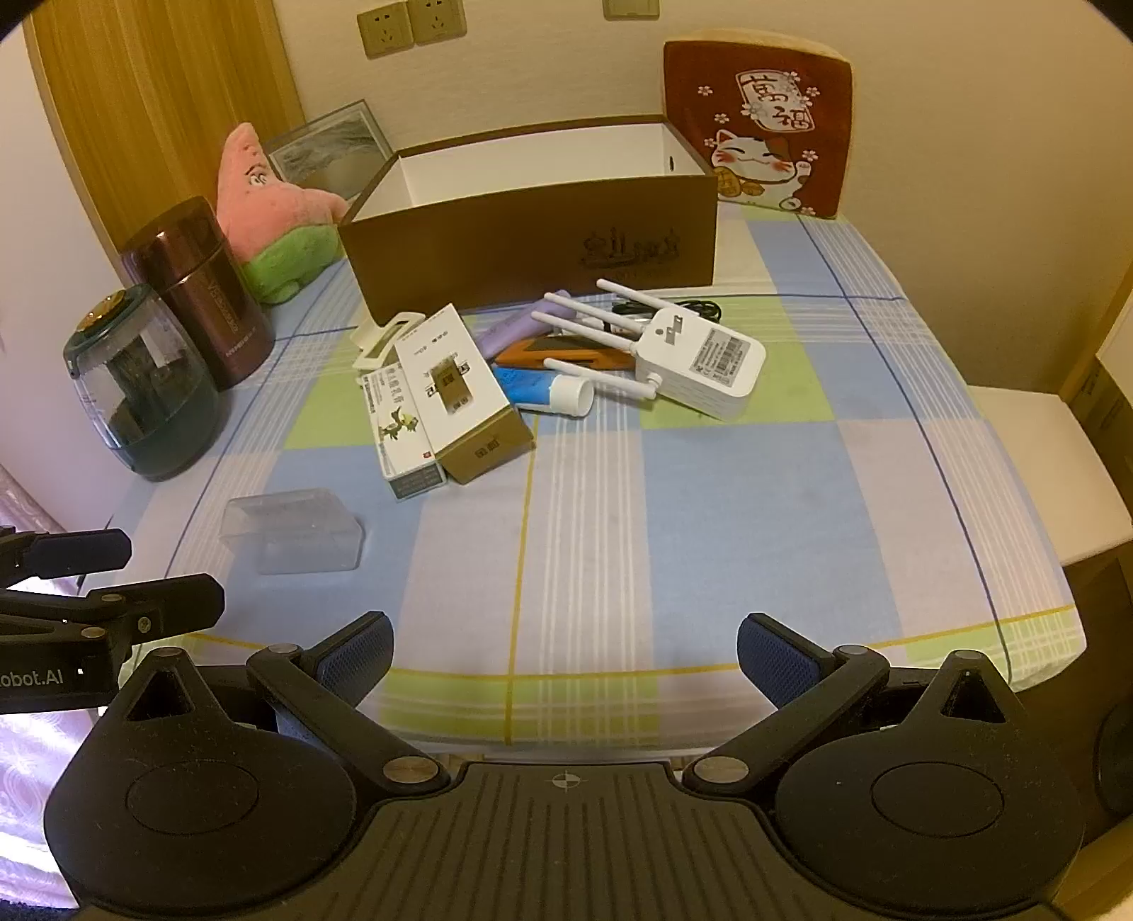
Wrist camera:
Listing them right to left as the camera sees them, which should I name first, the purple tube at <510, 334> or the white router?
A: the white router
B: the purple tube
A
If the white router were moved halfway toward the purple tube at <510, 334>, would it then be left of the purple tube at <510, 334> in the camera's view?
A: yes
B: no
B
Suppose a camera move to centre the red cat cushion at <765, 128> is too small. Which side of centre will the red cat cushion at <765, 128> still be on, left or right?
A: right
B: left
A
